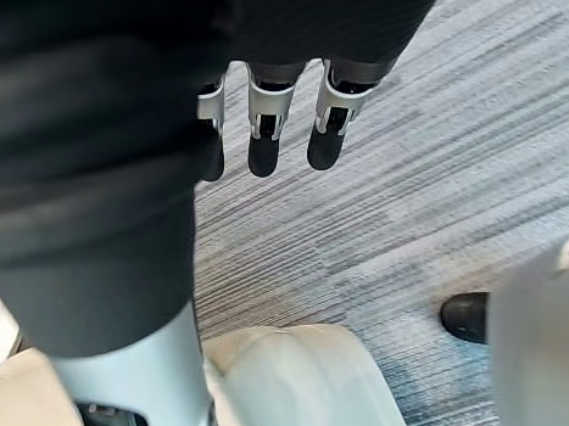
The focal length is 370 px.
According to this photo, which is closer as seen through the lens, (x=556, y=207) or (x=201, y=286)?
(x=556, y=207)

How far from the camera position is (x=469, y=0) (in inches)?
23.93

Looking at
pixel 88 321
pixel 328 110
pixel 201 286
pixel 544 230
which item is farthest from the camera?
pixel 201 286

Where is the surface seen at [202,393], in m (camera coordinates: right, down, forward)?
(-0.018, 0.040, 0.080)

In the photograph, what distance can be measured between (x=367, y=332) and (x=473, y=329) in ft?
0.46

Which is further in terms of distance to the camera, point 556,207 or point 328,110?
point 556,207

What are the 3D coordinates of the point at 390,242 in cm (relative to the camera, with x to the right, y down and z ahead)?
(15.5, 4.4, 57.6)

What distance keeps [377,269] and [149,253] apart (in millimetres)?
545

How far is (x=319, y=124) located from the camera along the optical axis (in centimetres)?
16.6

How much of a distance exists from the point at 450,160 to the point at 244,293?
37.7 cm

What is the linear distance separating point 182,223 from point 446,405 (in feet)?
1.88

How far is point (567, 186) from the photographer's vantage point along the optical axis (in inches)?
21.01

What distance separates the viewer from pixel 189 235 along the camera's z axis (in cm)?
6.7

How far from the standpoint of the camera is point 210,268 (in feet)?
2.12

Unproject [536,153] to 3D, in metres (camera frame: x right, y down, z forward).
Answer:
(0.338, -0.081, 0.549)

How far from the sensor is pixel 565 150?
54.1 centimetres

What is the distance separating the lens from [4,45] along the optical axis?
0.04m

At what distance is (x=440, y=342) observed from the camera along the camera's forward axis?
538mm

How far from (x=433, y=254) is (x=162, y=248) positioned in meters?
0.55

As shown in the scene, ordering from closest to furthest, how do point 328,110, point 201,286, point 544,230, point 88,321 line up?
point 88,321, point 328,110, point 544,230, point 201,286

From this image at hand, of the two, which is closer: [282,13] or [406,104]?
[282,13]

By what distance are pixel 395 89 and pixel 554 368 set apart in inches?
19.50

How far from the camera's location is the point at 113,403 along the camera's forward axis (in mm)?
66
